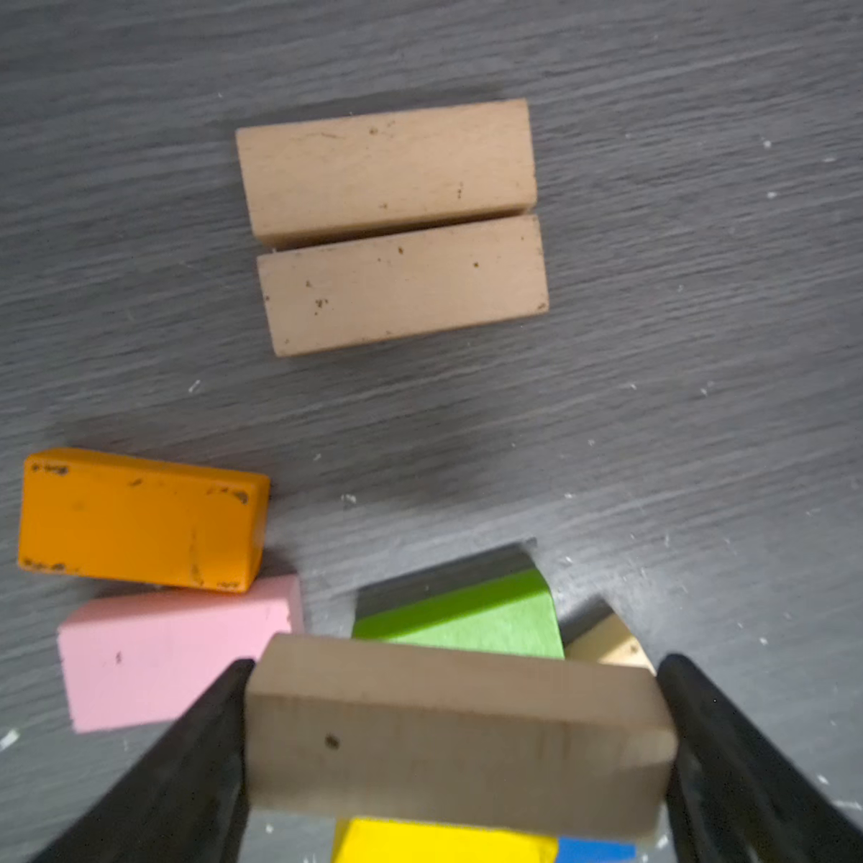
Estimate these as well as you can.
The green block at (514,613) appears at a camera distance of 14 cm.
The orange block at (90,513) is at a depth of 12 cm.
